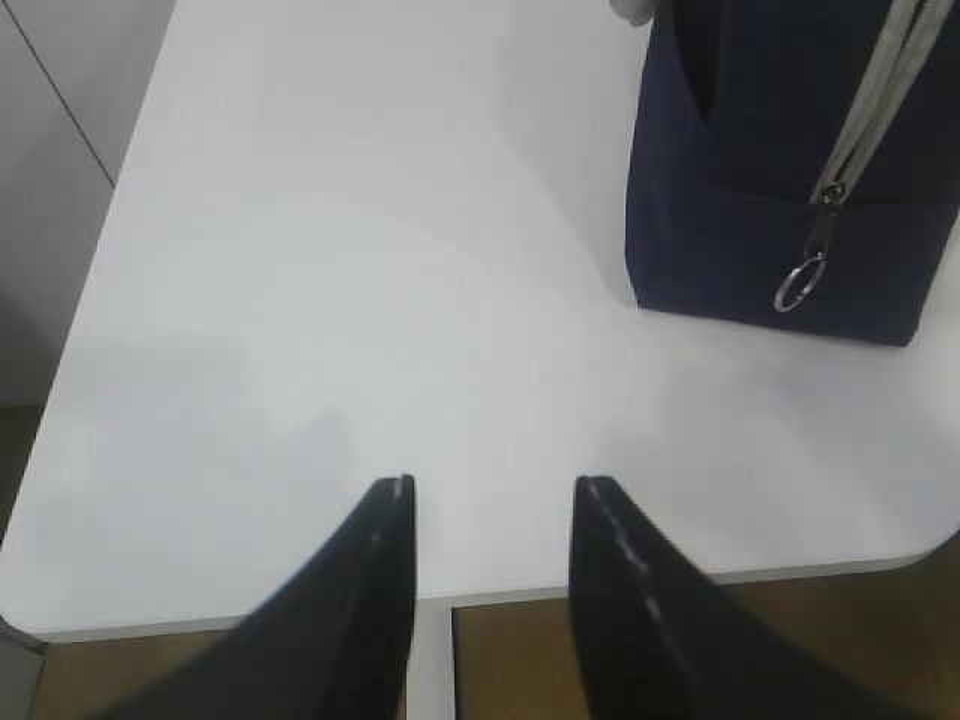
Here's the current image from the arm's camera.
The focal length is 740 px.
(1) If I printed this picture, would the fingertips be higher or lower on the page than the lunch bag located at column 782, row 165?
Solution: The fingertips are lower in the picture.
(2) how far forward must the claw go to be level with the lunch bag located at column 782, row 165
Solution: About 0.225 m.
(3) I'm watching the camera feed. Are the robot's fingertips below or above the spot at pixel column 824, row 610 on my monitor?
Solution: The robot's fingertips appear above the spot at pixel column 824, row 610 in the image.
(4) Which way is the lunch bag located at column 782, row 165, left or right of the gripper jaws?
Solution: That's right.
